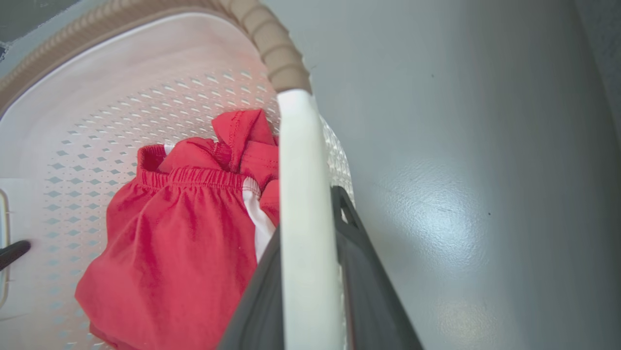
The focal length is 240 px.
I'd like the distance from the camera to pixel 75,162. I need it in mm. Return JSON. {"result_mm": 200}
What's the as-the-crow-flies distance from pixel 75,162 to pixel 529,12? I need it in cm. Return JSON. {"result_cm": 37.9}
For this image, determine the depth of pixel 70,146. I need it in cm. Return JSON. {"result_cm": 19.1}
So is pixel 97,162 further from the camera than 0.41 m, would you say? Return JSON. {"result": false}
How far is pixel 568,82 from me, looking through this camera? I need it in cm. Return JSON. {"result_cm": 14.1}
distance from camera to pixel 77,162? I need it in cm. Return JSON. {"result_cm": 20.0}
